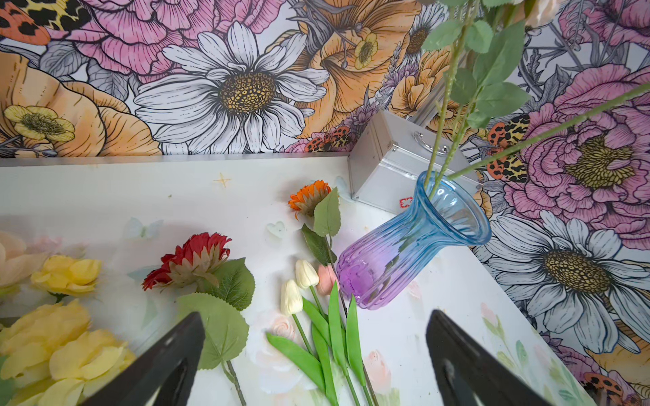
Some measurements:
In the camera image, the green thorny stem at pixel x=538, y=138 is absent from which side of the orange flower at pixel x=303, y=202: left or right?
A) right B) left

B) left

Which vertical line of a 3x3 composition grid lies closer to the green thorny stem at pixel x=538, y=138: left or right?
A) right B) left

A) right

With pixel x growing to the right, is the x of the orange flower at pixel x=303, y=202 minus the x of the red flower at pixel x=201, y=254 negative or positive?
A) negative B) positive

B) positive

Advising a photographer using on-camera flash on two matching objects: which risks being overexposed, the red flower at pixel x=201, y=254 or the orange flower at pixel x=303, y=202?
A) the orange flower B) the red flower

B) the red flower

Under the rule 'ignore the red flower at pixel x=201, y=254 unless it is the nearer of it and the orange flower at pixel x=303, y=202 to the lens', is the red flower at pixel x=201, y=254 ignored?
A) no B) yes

A) no

